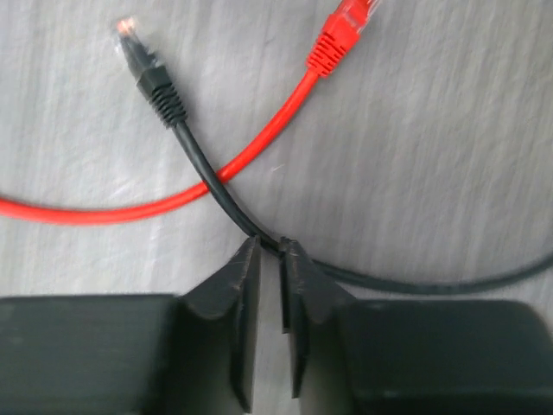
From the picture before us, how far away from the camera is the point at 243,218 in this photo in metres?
0.146

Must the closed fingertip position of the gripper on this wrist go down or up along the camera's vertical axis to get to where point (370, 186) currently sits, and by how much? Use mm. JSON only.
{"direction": "up", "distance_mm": 27}

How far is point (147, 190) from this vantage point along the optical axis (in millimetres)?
148

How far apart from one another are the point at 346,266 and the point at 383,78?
86 millimetres

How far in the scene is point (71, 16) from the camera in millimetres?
138

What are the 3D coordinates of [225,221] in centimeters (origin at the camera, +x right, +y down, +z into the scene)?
(-2.4, 0.7, 15.1)

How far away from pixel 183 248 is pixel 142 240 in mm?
19

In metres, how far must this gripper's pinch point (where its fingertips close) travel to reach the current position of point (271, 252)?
0.003

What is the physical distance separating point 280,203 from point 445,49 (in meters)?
0.101

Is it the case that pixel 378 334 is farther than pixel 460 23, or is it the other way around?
pixel 460 23

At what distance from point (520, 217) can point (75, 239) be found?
0.677 ft

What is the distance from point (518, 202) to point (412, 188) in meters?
0.054

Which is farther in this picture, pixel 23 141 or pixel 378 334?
pixel 23 141

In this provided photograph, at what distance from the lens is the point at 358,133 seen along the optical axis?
0.151m

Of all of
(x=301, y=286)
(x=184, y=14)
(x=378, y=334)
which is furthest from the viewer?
(x=184, y=14)

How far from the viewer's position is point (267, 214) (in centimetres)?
15.2

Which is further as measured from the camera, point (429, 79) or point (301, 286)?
point (429, 79)

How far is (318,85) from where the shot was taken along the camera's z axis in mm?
148

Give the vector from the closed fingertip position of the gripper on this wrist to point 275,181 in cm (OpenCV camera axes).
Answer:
(0.2, -3.0, 0.2)

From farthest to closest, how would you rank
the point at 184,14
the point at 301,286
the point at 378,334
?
the point at 184,14
the point at 301,286
the point at 378,334

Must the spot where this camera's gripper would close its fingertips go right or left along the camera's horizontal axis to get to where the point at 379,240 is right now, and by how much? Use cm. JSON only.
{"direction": "right", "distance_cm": 5.0}

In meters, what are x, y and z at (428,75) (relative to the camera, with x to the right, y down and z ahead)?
(0.067, -0.059, 0.150)

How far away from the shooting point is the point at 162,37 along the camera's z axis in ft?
0.464

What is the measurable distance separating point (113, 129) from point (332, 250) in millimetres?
110

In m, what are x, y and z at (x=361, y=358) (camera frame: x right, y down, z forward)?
(0.008, 0.014, 0.032)

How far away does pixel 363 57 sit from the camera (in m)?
0.148

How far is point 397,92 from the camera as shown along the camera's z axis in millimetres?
150
